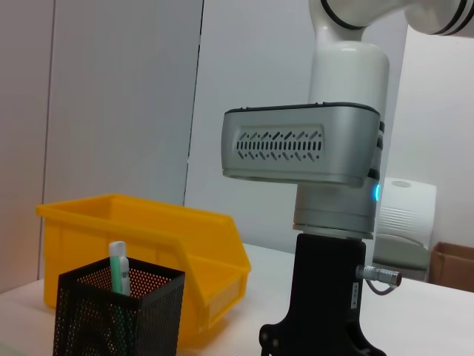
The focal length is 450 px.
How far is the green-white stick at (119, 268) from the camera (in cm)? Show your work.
Actual size: about 1.4 cm
Endpoints: (110, 269), (128, 268)
Size in the image = sqrt((128 - 110)^2 + (269 - 268)^2) = 18 px
Depth = focal length * actual size / size in the image = 450 * 1.4 / 18 = 35.0 cm
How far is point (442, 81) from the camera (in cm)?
239.9
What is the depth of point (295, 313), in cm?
30.6
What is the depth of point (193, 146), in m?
0.956
